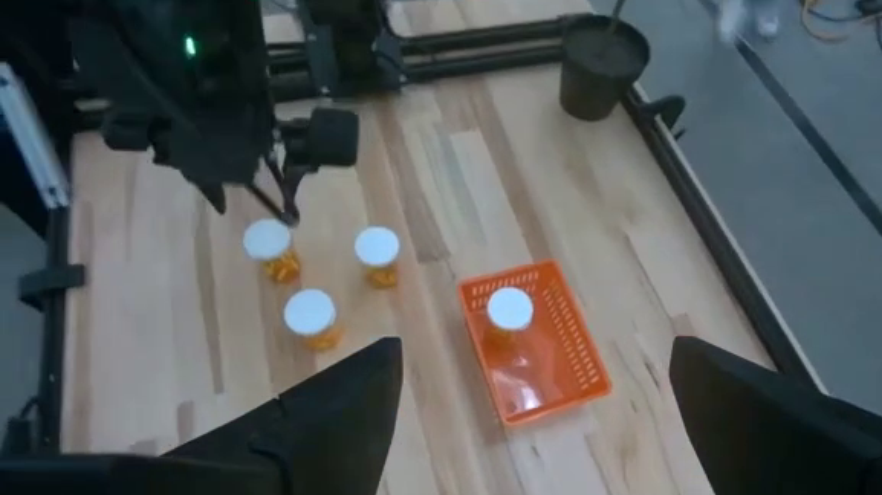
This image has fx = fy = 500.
In reality, the basket at (x=558, y=367) is 11.7cm wide.
Measured from the camera, the basket at (x=558, y=367) is 53.3cm away.
